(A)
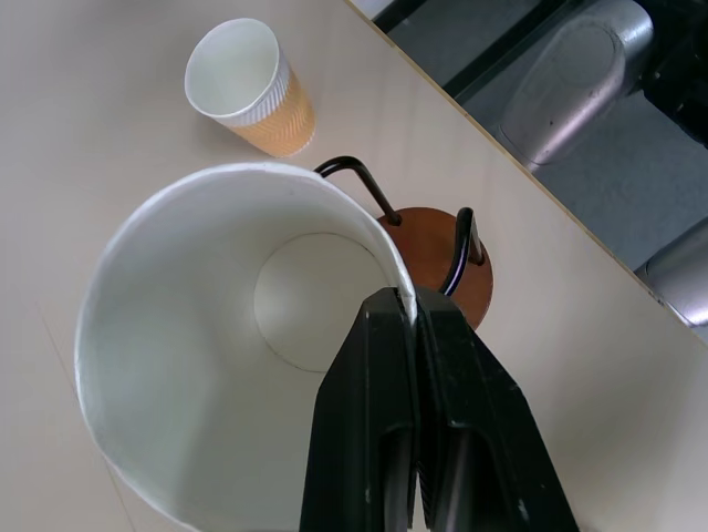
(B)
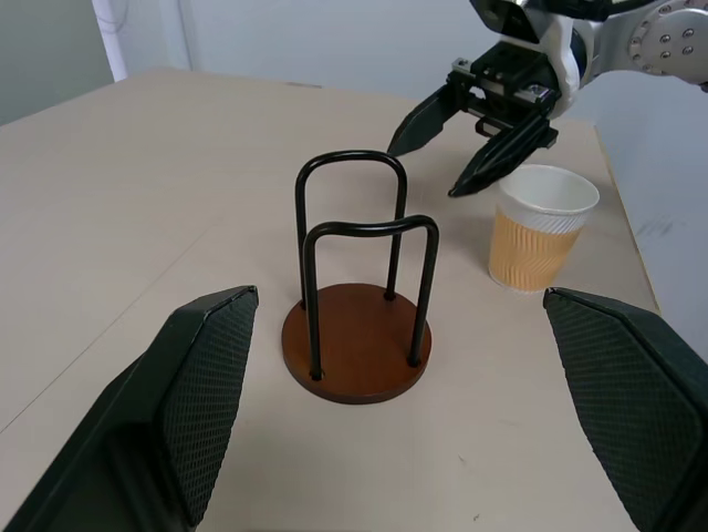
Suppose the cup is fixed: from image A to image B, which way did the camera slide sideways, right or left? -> left
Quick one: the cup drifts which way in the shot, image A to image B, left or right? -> right
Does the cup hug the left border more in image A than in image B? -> yes
